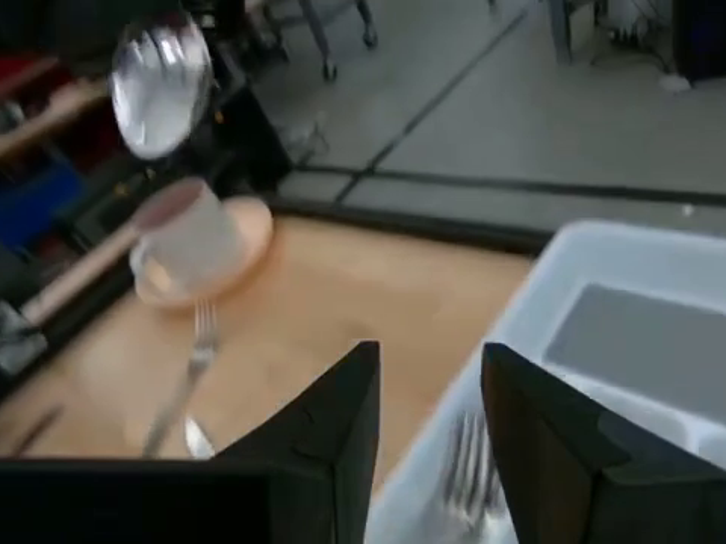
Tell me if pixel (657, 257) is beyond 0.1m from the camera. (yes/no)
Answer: Yes.
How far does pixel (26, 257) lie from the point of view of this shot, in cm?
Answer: Approximately 253.6cm.
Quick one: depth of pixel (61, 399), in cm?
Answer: 53.6cm from the camera.
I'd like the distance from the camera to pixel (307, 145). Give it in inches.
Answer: Looks like 113.1in.
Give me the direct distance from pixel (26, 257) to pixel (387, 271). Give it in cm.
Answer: Close to 268.5cm.
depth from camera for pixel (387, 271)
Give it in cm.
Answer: Looks like 47.6cm.
